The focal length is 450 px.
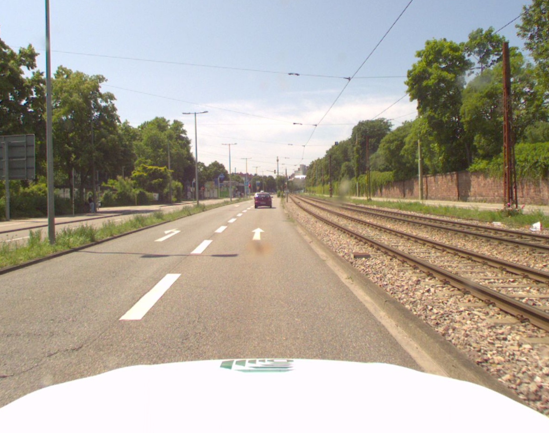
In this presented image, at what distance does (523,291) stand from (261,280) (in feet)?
12.3

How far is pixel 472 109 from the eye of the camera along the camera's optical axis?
95.9ft

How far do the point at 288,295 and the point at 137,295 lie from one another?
214 centimetres

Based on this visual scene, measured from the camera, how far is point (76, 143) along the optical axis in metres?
44.4

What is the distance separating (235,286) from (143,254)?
4.56 m

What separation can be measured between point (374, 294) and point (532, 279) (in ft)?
9.51

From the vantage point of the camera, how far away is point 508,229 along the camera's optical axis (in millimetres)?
15748

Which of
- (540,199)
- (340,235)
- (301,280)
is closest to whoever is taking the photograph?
(301,280)

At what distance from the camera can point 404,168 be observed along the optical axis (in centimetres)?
4912

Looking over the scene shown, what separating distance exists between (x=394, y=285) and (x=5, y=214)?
3275cm

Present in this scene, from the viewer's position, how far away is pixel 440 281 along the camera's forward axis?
6.75m

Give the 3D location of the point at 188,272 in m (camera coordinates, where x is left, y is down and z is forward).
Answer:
(1.62, 1.01, 8.31)

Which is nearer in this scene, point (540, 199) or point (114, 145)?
point (540, 199)

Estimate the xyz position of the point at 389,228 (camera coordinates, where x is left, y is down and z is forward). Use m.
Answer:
(-4.20, 0.41, 17.12)

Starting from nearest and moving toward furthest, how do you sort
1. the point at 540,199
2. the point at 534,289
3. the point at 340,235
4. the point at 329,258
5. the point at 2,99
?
the point at 534,289
the point at 329,258
the point at 340,235
the point at 540,199
the point at 2,99

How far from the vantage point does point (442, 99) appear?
36.9 meters

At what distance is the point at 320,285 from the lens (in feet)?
23.7

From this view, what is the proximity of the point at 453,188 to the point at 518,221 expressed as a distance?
22.1 meters

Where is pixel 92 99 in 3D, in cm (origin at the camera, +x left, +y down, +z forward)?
(1952, -1225, 4627)

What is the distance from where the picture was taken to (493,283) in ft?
22.5

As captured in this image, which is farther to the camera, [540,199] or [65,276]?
[540,199]

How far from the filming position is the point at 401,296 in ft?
19.9

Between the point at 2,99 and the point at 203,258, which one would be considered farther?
the point at 2,99
